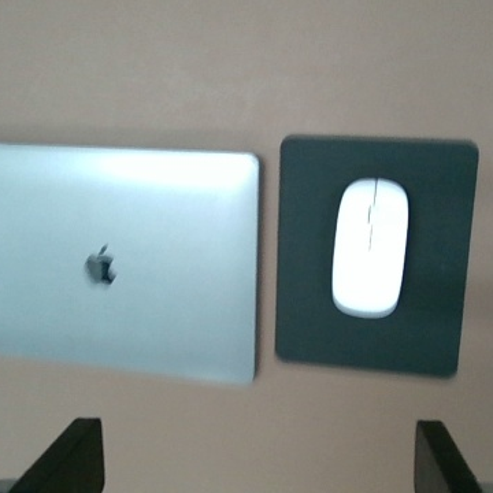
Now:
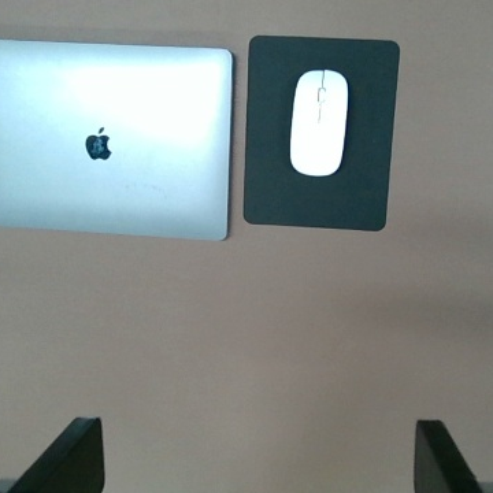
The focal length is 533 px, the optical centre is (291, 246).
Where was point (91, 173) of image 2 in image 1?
[93, 298]
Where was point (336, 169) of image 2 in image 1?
[393, 302]
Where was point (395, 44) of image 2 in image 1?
[472, 144]
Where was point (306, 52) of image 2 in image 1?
[353, 156]
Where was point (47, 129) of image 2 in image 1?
[43, 248]
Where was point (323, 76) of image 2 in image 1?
[376, 186]
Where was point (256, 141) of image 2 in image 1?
[291, 265]
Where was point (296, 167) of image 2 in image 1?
[340, 300]
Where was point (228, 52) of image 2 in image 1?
[253, 158]
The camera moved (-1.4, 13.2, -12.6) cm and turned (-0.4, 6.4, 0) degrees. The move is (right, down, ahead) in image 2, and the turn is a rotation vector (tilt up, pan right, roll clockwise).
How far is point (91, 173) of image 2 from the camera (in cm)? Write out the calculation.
Match in image 1: (93, 298)
Lens distortion: small
Without the rotation = (93, 298) rotated by (0.4, -6.4, 0) degrees = (22, 297)
Disparity in y = 297 − 173 = 124 px
Pixels from centre = 297 − 246 = 51 px
Depth = (focal length × move down − pixels from centre × move ahead) / disparity = (533 × 13.2 − 51 × (-12.6)) / 124 = (7035.6 − (-642.6)) / 124 = 7678.2 / 124 = 61.9 cm
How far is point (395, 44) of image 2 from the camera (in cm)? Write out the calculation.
Match in image 1: (472, 144)
Lens distortion: small
Without the rotation = (472, 144) rotated by (0.4, -6.4, 0) degrees = (408, 143)
Disparity in y = 143 − 44 = 99 px
Pixels from centre = 143 − 246 = -103 px
Depth = (focal length × move down − pixels from centre × move ahead) / disparity = (533 × 13.2 − (-103) × (-12.6)) / 99 = (7035.6 − 1297.8) / 99 = 5737.8 / 99 = 58.0 cm
